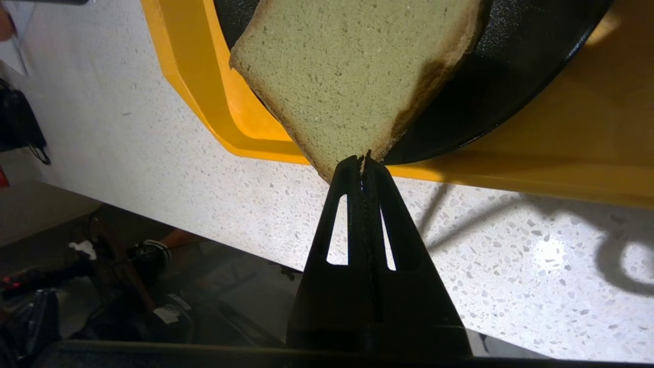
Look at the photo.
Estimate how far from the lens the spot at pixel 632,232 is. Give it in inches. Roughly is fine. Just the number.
5
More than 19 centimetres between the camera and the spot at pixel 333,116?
No
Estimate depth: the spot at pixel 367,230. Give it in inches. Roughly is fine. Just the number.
4
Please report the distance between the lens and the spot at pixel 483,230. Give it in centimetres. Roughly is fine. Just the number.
18
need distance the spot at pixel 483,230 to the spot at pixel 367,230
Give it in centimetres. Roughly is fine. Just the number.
11
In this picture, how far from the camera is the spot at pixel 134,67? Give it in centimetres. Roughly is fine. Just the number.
34
